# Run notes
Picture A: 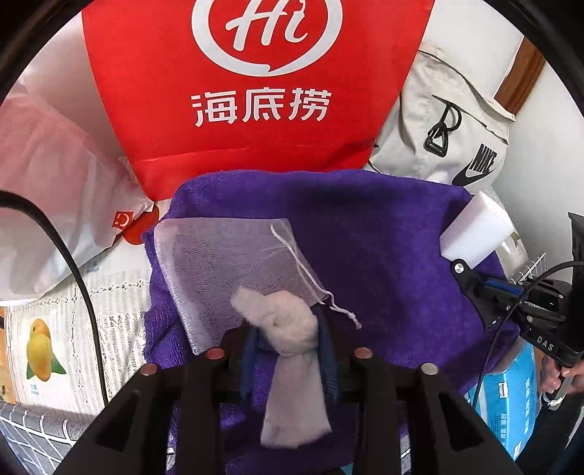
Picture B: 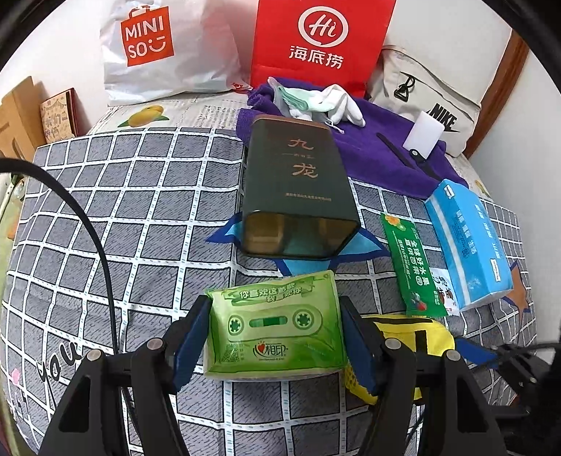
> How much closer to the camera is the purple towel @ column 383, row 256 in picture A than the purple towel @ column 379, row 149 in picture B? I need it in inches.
4.7
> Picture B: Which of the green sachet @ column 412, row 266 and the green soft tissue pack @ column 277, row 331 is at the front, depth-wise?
green soft tissue pack
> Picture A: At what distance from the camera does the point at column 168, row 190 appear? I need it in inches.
7.1
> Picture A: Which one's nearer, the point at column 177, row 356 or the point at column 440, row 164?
point at column 177, row 356
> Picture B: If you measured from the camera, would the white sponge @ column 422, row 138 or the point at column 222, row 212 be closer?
point at column 222, row 212
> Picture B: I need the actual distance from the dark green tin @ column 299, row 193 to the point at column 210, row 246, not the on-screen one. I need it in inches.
3.3
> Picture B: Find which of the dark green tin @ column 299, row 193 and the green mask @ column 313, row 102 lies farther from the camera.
green mask
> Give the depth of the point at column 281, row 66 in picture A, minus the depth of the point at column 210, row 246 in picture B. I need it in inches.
-2.8
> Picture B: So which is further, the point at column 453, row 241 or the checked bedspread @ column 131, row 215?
point at column 453, row 241
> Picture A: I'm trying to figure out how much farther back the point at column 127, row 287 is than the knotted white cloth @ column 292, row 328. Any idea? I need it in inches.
1.6
